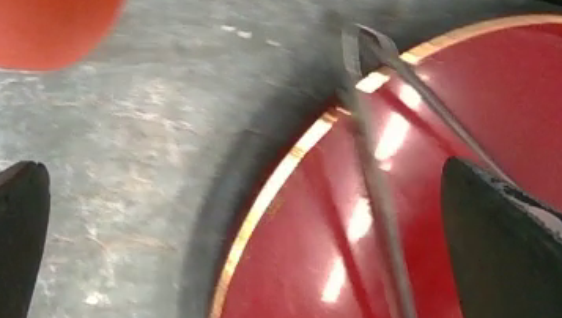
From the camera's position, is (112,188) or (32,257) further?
(112,188)

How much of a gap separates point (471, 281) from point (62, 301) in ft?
0.694

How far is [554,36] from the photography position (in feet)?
1.095

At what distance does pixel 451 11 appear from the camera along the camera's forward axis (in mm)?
314

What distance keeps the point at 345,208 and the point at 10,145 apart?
0.154 meters

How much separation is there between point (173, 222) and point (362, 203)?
91mm

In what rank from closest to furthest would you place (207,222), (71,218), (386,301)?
(71,218) < (207,222) < (386,301)

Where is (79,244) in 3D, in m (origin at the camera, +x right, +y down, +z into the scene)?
(-0.085, 0.036, 0.287)

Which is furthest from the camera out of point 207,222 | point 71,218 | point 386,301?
point 386,301

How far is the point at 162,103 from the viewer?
278 millimetres

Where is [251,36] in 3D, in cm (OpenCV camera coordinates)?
(-1.3, -5.1, 28.2)

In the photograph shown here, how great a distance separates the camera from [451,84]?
32.4 centimetres

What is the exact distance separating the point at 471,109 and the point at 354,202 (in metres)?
0.073

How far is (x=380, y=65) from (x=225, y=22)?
0.222ft

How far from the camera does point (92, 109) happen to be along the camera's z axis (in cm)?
26.8

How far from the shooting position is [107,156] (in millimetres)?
278

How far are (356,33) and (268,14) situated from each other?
0.142 ft

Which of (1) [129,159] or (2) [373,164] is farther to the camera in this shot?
(2) [373,164]

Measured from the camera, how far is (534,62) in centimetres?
33.8

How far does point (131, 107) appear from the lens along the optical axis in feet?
0.899

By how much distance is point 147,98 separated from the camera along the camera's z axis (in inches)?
10.82

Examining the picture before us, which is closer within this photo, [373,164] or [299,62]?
[299,62]

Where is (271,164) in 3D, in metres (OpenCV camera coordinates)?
(-0.005, 0.002, 0.307)
